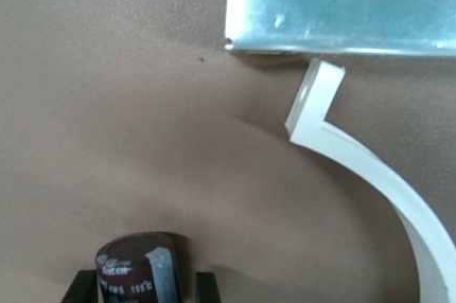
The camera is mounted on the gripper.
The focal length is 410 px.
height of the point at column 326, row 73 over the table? It's 0.021 metres up.
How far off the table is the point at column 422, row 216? It's 0.023 metres up.
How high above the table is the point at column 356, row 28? It's 0.036 metres up.
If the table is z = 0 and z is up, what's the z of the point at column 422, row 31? Its height is 0.035 metres.
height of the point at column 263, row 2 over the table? It's 0.037 metres up.
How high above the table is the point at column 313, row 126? It's 0.022 metres up.
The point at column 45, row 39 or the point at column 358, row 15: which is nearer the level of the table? The point at column 45, row 39 is lower.
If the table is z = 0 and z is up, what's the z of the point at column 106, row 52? Its height is 0.000 metres.
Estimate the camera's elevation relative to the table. The camera is at 0.151 metres.
